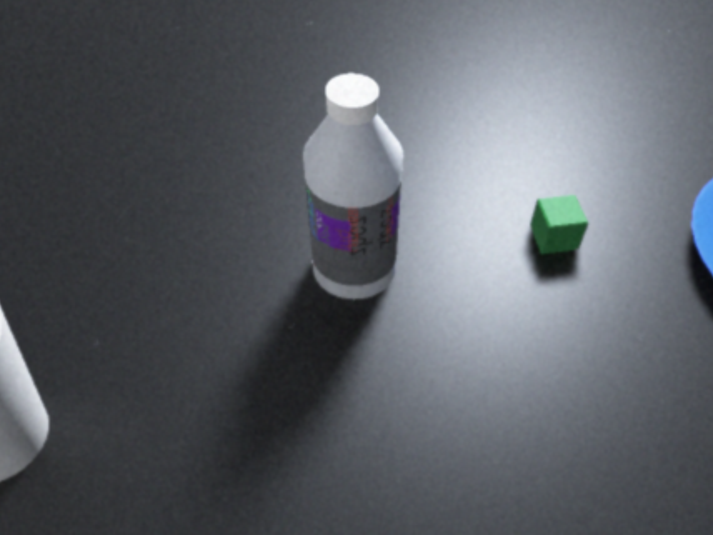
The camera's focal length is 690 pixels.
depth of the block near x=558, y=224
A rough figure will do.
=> roughly 0.51 metres
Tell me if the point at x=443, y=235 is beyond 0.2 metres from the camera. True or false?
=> true
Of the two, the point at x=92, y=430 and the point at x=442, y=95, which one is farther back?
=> the point at x=442, y=95
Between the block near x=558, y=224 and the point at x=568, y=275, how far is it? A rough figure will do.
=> roughly 0.04 metres
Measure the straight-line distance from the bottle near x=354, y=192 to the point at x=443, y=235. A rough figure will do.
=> roughly 0.14 metres
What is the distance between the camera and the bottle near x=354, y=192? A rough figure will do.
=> roughly 0.43 metres
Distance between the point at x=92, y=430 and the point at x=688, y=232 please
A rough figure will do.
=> roughly 0.47 metres
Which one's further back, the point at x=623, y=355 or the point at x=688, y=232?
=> the point at x=688, y=232
